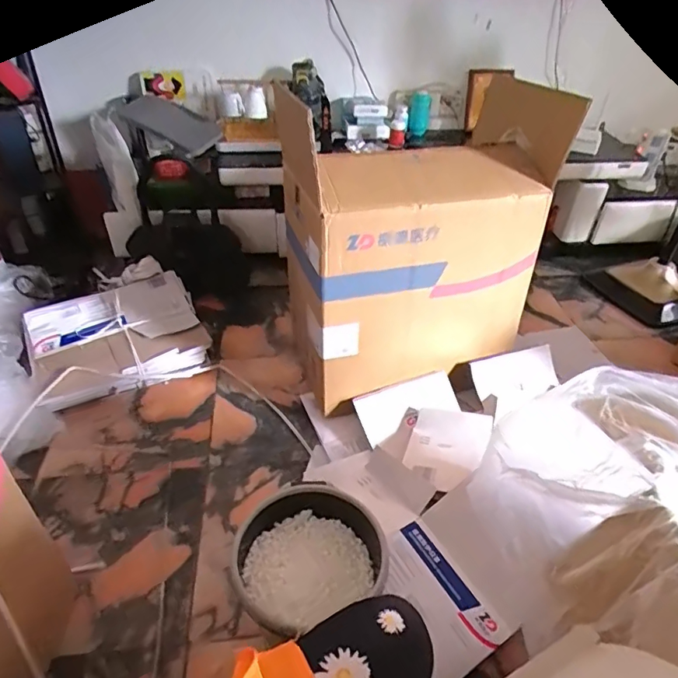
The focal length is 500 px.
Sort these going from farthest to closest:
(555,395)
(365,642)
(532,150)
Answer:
(532,150) > (555,395) > (365,642)

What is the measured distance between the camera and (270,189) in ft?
5.664

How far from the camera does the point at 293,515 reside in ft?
2.908

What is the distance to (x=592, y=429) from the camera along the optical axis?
0.730m

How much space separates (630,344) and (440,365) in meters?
0.722

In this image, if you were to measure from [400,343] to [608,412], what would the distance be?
592 mm

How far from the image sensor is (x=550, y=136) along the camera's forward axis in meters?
1.133

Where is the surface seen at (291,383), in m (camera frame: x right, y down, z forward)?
(-0.136, 0.129, 1.453)

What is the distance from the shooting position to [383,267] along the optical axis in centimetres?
109.9

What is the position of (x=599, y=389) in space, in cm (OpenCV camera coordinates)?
(37.7, 7.4, 72.8)

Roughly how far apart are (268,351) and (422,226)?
636 millimetres

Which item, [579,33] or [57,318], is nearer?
[57,318]

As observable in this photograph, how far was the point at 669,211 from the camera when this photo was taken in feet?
5.837

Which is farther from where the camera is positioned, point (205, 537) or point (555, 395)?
point (205, 537)

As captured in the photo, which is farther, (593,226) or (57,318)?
(593,226)

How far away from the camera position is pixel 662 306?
1.663 metres

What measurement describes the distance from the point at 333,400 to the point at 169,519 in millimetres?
457

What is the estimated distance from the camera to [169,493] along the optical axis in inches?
44.40

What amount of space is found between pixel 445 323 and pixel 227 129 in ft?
3.629

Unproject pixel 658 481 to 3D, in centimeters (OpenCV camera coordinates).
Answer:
(36.5, 16.3, 57.4)

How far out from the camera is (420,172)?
1.143m

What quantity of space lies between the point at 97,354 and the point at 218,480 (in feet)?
1.547

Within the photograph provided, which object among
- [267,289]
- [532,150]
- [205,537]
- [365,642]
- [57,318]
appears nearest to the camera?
[365,642]
